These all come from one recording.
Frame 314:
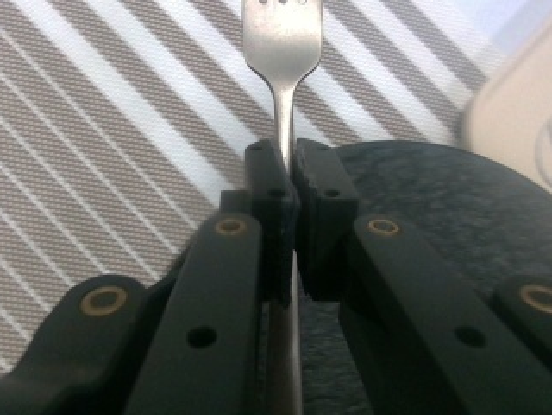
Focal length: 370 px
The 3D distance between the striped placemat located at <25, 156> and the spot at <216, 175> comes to 0.078 m.
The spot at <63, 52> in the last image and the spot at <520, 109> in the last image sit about 0.207 m from each other.
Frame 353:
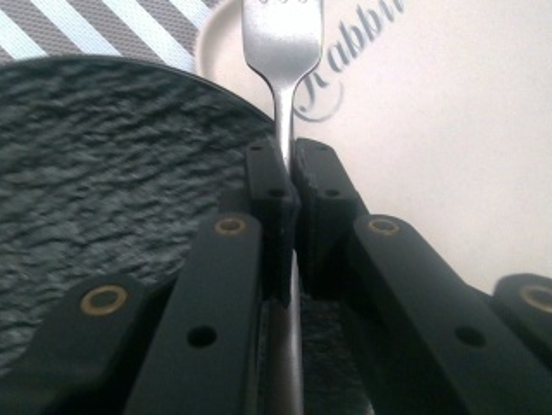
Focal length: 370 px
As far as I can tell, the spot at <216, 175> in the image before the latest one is 0.157 m from the camera.
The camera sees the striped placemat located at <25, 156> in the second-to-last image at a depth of 0.145 m.
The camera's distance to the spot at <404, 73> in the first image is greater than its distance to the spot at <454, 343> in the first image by 0.122 m.
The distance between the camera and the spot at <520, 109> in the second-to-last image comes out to 0.179 m.
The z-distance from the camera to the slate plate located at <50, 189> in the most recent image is 0.135 m.
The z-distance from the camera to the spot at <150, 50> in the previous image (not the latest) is 0.158 m.
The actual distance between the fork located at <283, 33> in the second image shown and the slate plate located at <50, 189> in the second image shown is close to 0.101 m.
